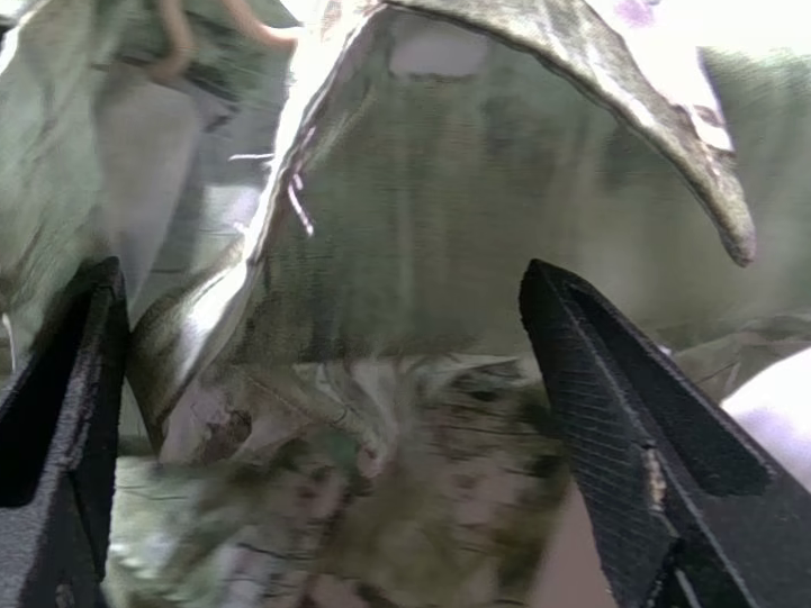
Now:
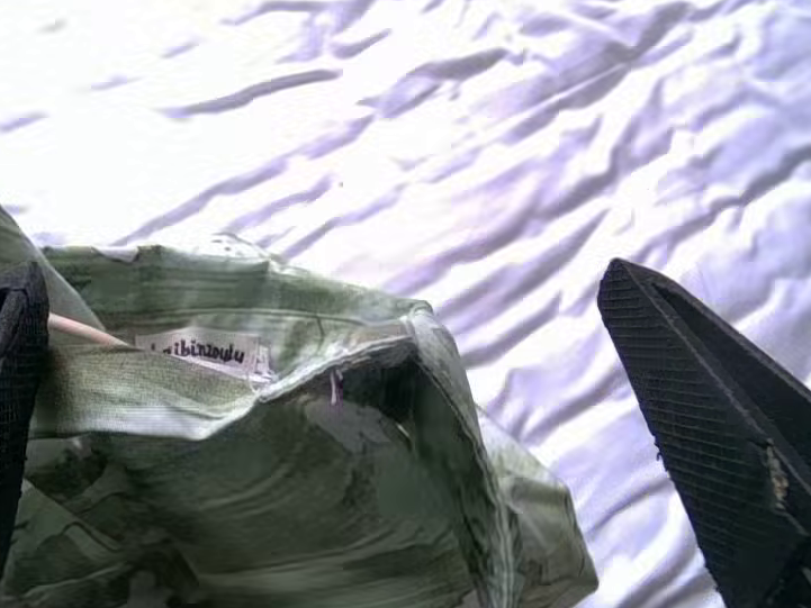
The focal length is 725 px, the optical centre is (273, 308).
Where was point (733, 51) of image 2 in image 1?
out of view
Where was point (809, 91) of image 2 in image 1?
out of view
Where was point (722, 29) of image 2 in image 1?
out of view
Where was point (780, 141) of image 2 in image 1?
out of view
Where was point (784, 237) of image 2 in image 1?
out of view
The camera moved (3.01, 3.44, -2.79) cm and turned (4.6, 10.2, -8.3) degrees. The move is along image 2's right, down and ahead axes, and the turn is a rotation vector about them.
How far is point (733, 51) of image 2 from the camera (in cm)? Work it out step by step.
Same point in image 1: out of view, so can't triangulate
Estimated depth ≈ 53.5 cm
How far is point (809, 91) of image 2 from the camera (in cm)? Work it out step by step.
Same point in image 1: out of view, so can't triangulate
Estimated depth ≈ 52.3 cm
